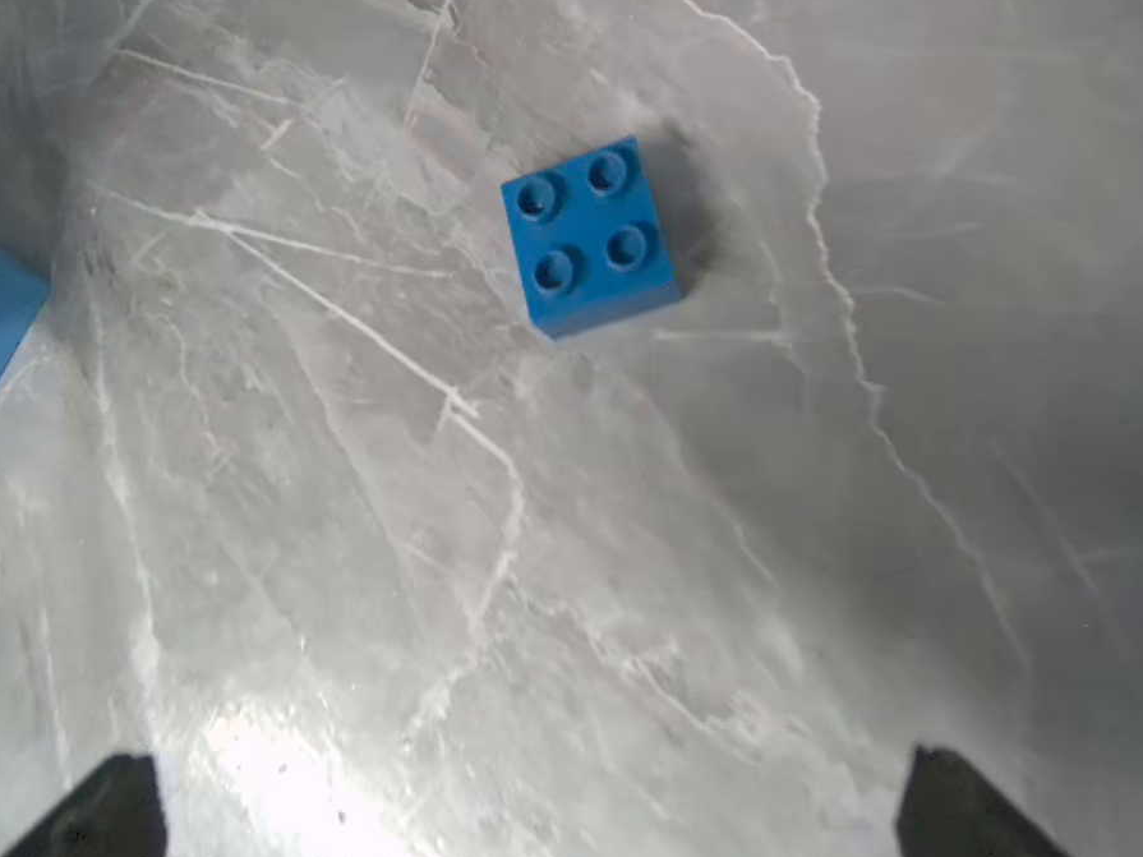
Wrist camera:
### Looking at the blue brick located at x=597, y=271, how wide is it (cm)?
3.1 cm

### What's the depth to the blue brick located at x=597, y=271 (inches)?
7.1 in

